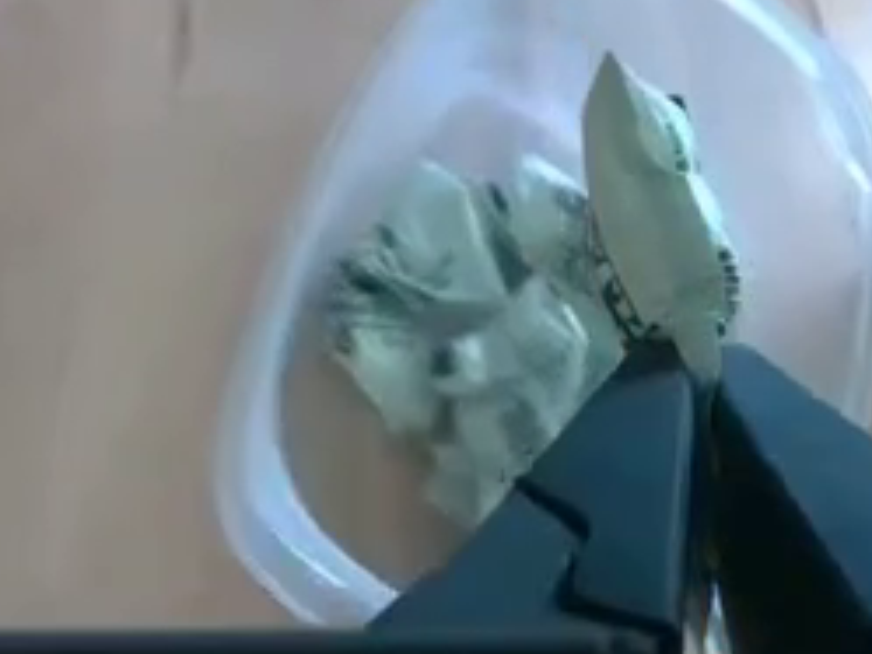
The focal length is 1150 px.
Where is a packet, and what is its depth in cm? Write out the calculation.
Position in the image: (656, 211)
Opposite edges: (593, 239), (713, 202)
Size in pixels = √((713 - 593)² + (239 - 202)²) = 126 px
Real size ≈ 1.3 cm
Depth = focal length · real size / size in pixels = 1150 · 1.3 / 126 = 11.9 cm
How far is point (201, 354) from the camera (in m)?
0.188
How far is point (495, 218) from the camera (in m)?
0.208
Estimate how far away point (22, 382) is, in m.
0.171
